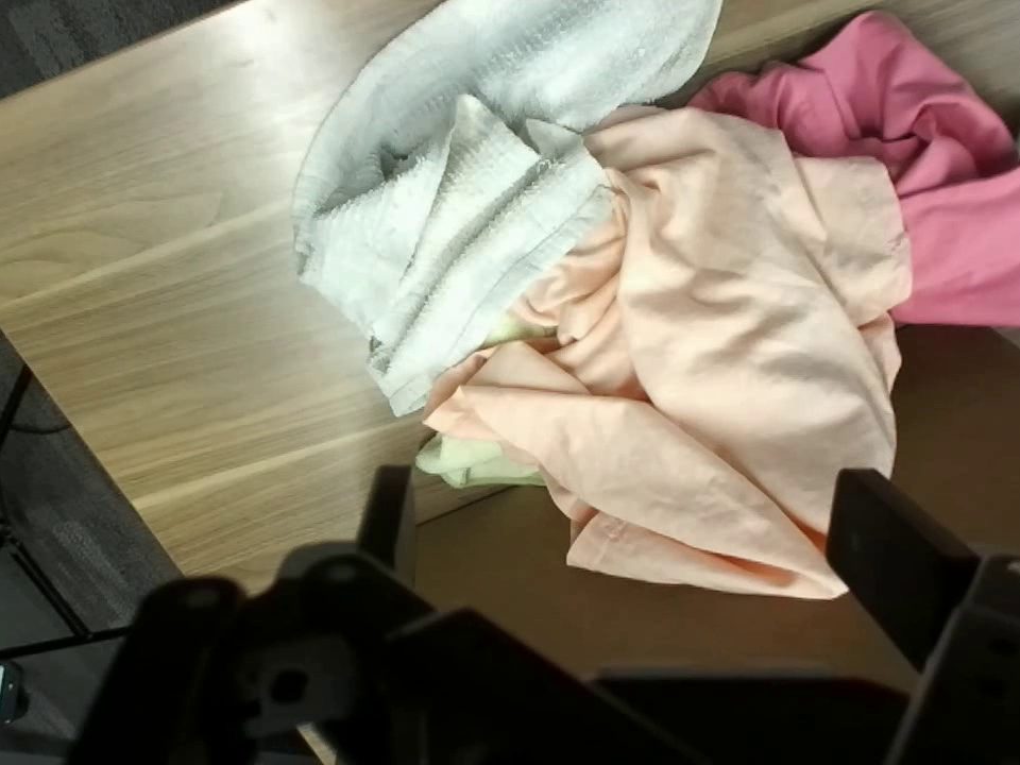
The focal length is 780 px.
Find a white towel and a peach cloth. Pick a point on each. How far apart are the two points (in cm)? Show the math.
White towel: pixel (454, 182), depth ≈ 41.0 cm
Peach cloth: pixel (694, 405), depth ≈ 41.6 cm
Gap across the image ≈ 17.4 cm
Depth gap = 41.6 − 41.0 = 0.6 cm
Distance = √(gap across the image² + depth gap²) = √(17.4² + 0.6²) = 17.4 cm
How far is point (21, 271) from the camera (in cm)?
49.7
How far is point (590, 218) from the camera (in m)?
0.423
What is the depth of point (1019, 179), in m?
0.408
